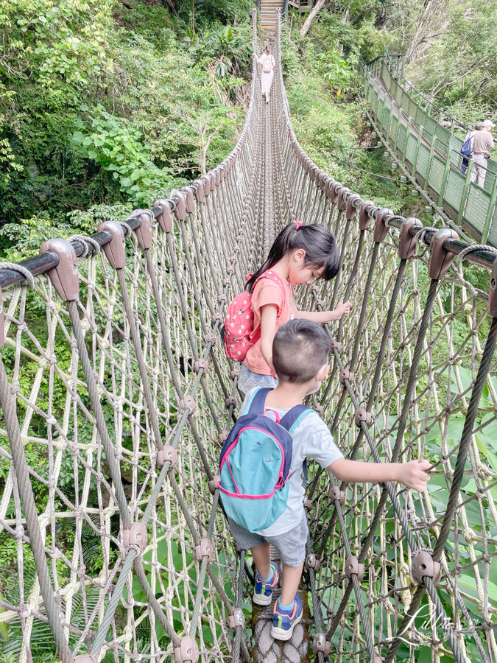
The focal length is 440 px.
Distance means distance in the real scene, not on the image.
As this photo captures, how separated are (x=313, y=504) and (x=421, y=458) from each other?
29.4 inches

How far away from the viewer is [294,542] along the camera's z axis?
3.22 feet

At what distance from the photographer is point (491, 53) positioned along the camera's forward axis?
963cm

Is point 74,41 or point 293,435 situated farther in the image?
point 74,41

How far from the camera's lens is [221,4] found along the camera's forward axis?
33.5 ft

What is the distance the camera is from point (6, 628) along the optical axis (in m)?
2.01

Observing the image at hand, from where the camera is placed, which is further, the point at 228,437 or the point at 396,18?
the point at 396,18

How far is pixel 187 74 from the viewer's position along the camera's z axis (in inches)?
254

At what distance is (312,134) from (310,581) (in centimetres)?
731

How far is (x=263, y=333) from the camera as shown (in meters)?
1.09

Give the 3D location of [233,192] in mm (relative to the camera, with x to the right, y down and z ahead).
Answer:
(-95, -855, 2729)

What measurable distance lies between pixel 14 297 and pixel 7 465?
3113mm

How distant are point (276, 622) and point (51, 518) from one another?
0.74 meters

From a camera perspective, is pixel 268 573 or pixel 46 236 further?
pixel 46 236

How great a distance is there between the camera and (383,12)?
43.7ft

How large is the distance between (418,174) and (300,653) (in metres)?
6.18

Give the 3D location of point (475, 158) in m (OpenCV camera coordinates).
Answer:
(2.37, -1.81, 4.63)

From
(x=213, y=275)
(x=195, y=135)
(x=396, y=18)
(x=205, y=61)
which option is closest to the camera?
(x=213, y=275)

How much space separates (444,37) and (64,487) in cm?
1311

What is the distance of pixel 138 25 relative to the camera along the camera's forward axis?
8.33 metres

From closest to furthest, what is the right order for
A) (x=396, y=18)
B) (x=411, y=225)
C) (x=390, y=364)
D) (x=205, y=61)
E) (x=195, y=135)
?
1. (x=411, y=225)
2. (x=390, y=364)
3. (x=195, y=135)
4. (x=205, y=61)
5. (x=396, y=18)

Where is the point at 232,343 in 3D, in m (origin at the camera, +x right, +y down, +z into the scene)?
(-0.05, 0.03, 1.23)

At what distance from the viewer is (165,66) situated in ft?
20.6
